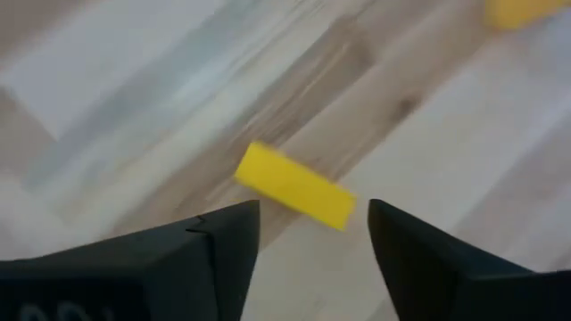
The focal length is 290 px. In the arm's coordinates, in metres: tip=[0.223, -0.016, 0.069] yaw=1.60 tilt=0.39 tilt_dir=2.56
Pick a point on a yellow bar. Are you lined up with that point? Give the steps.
Yellow bar: pixel (294, 186)
Spot straight below the gripper: (281, 193)
Offset right in the picture ≈ 0.008 m
Offset up in the picture ≈ 0.004 m
Picture right, in the arm's axes = (cos(yaw), sin(yaw)) = (cos(1.60), sin(1.60)) = (-0.029, 1.000)
Picture up, in the arm's axes = (-sin(yaw), cos(yaw)) = (-1.000, -0.029)
Move = offset right * picture right + offset up * picture up = 0.008 * (-0.029, 1.000) + 0.004 * (-1.000, -0.029) = (-0.004, 0.008) m
Target = tip + move = (0.223, -0.016) + (-0.004, 0.008) = (0.219, -0.008) m
Length of the move = sqrt((-0.004)^2 + 0.008^2) = 0.009 m
Lined up (within 0.02 m)? 0.009 < 0.02, so yes
